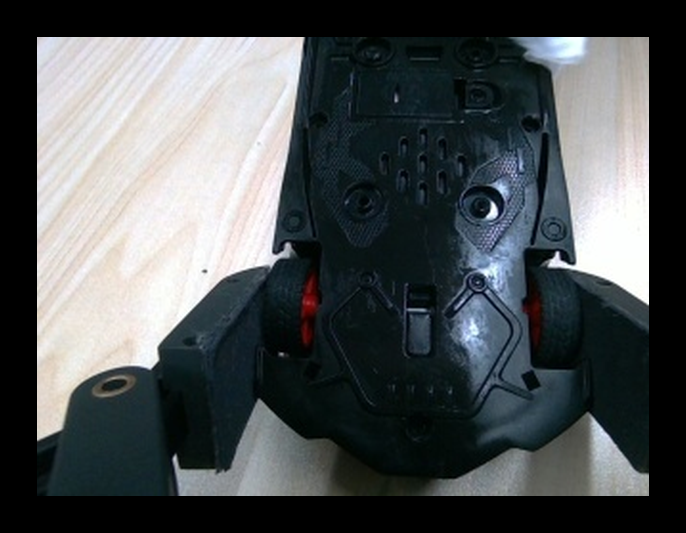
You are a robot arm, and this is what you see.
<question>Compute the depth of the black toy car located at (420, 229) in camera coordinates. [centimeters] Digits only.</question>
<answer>8.4</answer>
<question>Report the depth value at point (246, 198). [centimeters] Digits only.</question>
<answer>14.4</answer>
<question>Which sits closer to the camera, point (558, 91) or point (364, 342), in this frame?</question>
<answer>point (364, 342)</answer>
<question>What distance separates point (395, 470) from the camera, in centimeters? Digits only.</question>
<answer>7.4</answer>
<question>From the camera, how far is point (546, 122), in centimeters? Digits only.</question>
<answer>8.9</answer>
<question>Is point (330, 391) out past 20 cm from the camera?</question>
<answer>nope</answer>
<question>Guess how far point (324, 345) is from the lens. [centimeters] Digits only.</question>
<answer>8.2</answer>
